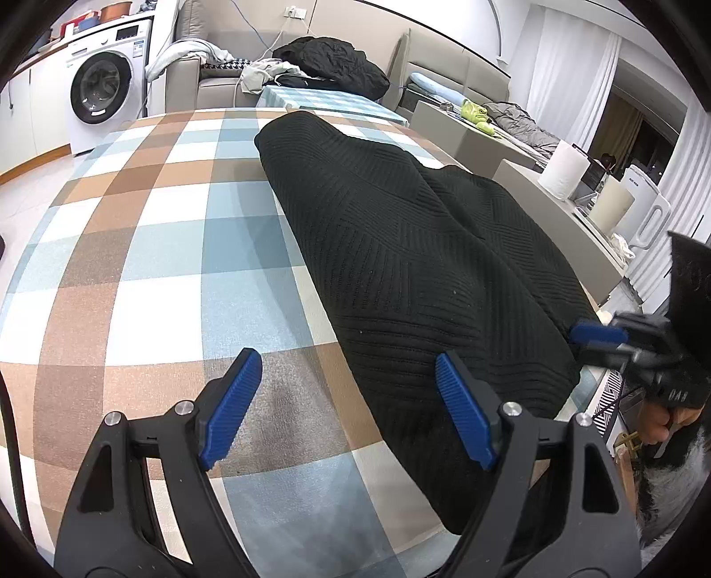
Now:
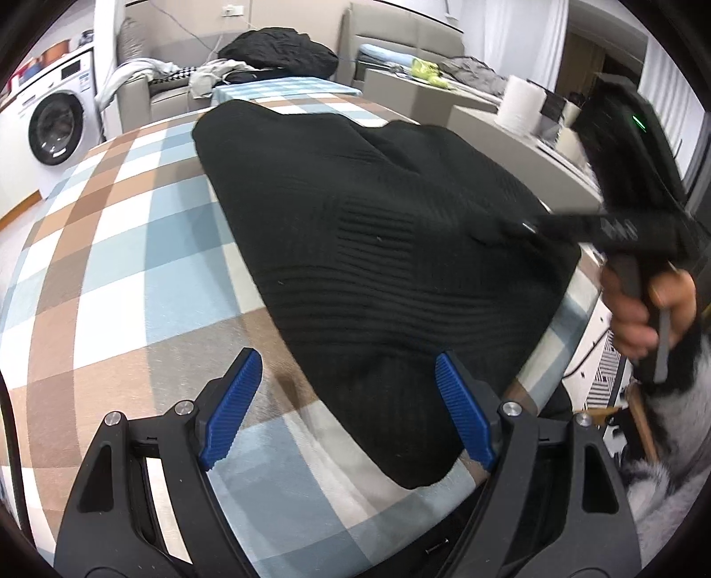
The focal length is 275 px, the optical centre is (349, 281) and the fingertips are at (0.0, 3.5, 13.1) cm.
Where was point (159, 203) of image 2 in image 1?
[217, 200]
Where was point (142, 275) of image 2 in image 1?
[198, 278]
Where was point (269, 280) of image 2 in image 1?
[346, 326]
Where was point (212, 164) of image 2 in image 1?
[280, 176]
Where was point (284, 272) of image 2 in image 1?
[361, 321]
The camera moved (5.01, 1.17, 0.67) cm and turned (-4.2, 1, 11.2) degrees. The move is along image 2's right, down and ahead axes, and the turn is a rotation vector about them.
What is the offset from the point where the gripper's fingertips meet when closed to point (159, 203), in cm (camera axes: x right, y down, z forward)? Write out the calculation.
Match in image 1: (217, 200)
Lens distortion: too large to triangulate
Estimated depth ≈ 23.6 cm
Right of the camera ≈ -20.5 cm
Down from the camera ≈ -8.3 cm
From the fingertips = (right, down, depth) - fingertips = (-20.5, -8.3, 23.6) - (0.0, 3.5, 13.1) = (-20.5, -11.8, 10.5) cm
Between the fingers? no
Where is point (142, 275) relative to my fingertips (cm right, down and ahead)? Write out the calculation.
Match in image 1: (198, 278)
Lens distortion: too large to triangulate
Estimated depth ≈ 17.4 cm
Right of the camera ≈ -16.5 cm
Down from the camera ≈ -0.5 cm
From the fingertips = (right, down, depth) - fingertips = (-16.5, -0.5, 17.4) - (0.0, 3.5, 13.1) = (-16.5, -4.0, 4.3) cm
Between the fingers? no
